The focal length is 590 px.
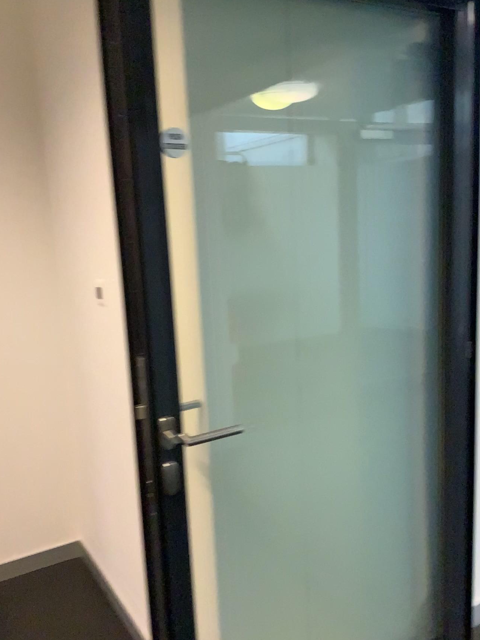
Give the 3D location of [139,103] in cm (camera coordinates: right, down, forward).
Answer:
(-21, -44, 121)

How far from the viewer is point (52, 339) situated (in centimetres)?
261

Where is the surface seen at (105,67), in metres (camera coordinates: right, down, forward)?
(-0.25, -0.48, 1.12)

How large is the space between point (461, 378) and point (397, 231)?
498 millimetres

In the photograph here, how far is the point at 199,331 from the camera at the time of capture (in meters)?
1.37

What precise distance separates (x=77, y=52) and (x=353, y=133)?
0.88 metres

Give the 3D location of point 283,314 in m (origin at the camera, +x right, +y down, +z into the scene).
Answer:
(0.11, -0.01, 1.53)

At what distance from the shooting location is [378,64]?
158 centimetres

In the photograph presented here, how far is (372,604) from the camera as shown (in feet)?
5.98

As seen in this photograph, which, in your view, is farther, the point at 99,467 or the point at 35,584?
the point at 35,584

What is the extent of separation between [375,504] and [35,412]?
157 centimetres

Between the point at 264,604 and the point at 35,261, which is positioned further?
the point at 35,261

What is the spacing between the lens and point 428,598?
1897 millimetres

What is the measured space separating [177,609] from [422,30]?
63.7 inches

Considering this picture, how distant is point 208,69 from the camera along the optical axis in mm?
1330

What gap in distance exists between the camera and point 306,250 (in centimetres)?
154

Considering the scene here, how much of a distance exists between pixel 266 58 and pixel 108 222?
1.88ft

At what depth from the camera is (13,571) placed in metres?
2.64

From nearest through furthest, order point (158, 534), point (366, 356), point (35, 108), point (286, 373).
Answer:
point (158, 534) < point (286, 373) < point (366, 356) < point (35, 108)

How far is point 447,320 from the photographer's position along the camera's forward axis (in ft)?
5.60

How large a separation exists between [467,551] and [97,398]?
1.38 meters

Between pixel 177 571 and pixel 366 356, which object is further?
pixel 366 356

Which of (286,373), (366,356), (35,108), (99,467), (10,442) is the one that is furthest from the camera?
(10,442)
